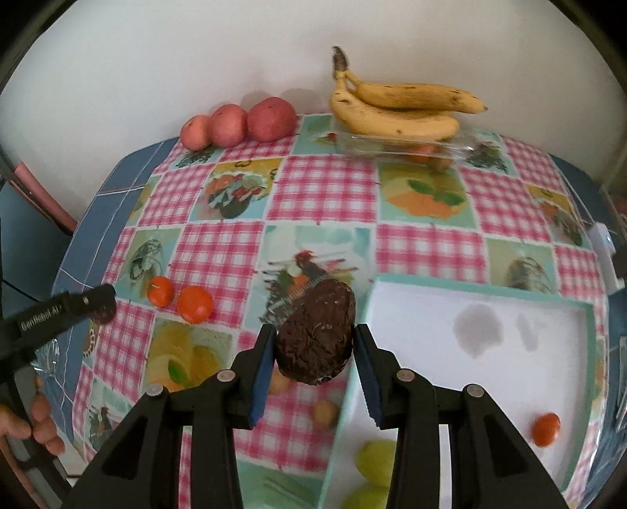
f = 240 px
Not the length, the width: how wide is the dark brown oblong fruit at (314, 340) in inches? 1.3
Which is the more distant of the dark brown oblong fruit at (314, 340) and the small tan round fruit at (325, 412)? small tan round fruit
